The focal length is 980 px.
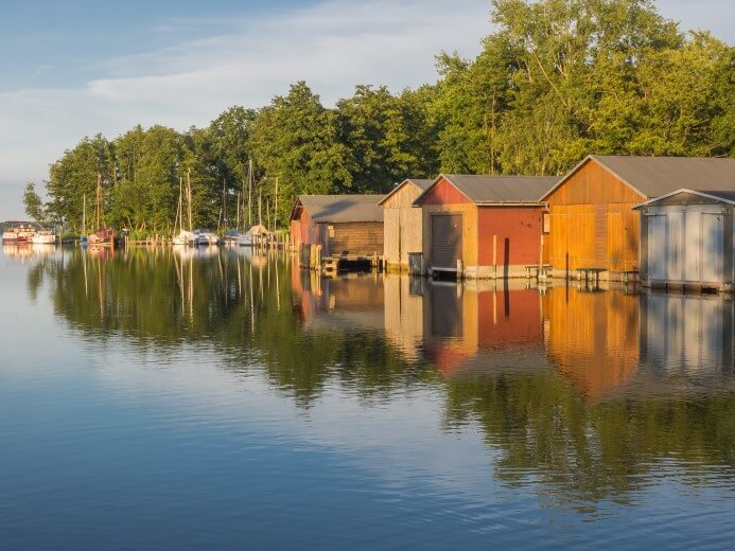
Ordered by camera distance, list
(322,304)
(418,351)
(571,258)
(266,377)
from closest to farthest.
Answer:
1. (266,377)
2. (418,351)
3. (322,304)
4. (571,258)

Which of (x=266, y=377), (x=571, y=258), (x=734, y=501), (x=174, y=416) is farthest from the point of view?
(x=571, y=258)

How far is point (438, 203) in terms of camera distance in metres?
56.6

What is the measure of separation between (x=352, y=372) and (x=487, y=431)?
21.7 ft

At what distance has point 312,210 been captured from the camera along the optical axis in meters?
77.9

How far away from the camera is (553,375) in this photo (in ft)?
68.9

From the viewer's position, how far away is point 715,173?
159ft

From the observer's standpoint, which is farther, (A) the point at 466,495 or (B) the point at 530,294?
(B) the point at 530,294

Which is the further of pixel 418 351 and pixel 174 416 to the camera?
pixel 418 351

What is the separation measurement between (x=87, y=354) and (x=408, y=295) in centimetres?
2047

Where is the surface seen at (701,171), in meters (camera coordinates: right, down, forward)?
(16.44, -5.14, 48.61)

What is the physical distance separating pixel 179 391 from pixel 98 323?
569 inches

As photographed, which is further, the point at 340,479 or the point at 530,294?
the point at 530,294

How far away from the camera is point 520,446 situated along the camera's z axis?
14.7m

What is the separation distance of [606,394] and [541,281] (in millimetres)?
32945

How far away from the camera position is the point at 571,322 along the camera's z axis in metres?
31.2

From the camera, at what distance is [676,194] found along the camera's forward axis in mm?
42889

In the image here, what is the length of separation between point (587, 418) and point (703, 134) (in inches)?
2407

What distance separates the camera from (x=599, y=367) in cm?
2205

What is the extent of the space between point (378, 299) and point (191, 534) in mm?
31021

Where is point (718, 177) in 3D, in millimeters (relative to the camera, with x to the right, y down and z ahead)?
(17002, -4752, 47871)

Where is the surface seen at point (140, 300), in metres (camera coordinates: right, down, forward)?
(-9.83, 1.08, 42.47)

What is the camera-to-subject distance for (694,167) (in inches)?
1934
